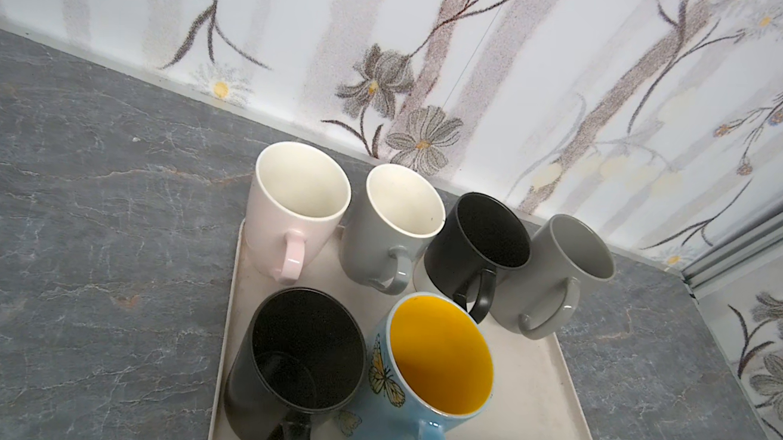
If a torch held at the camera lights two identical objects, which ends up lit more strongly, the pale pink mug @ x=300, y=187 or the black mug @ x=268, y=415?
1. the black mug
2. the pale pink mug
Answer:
1
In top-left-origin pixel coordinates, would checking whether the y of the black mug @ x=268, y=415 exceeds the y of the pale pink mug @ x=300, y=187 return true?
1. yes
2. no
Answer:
1
